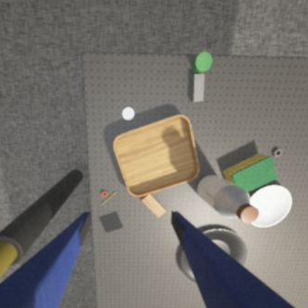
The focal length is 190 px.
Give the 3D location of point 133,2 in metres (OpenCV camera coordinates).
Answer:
(-0.138, -0.724, 1.118)

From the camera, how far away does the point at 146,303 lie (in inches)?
19.04

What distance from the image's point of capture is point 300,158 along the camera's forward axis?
1.648ft

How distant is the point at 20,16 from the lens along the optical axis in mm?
1018

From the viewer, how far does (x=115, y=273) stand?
0.454 m

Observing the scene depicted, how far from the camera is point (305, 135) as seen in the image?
49.6cm

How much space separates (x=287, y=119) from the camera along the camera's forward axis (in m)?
0.483

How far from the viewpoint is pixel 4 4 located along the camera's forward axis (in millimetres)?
999

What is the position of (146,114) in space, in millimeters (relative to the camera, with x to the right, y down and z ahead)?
(-27, -74, 423)

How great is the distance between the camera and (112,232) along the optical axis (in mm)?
439

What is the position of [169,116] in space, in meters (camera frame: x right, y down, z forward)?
(0.021, -0.069, 0.433)

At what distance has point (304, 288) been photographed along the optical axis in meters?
0.571
